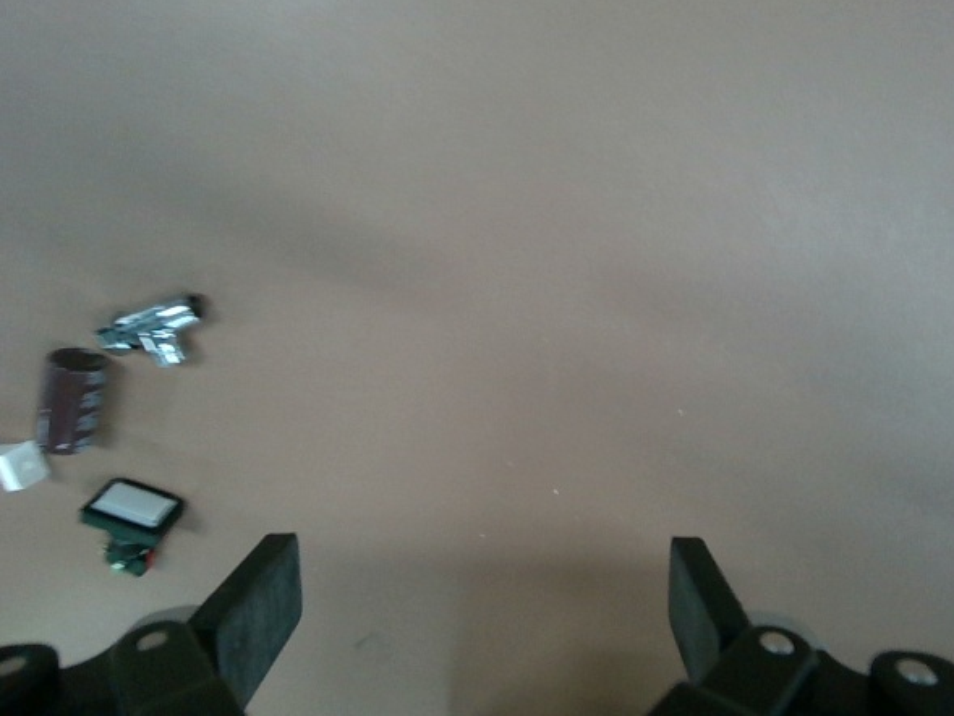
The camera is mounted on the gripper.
What two moves in the plane perpendicular to the gripper's axis would put the TCP in line with the dark brown cylinder? Use mm.
left: 259, then up: 19
How much more must the gripper move forward for its fingers to be level with the dark brown cylinder? Use mm. Just the number.
209
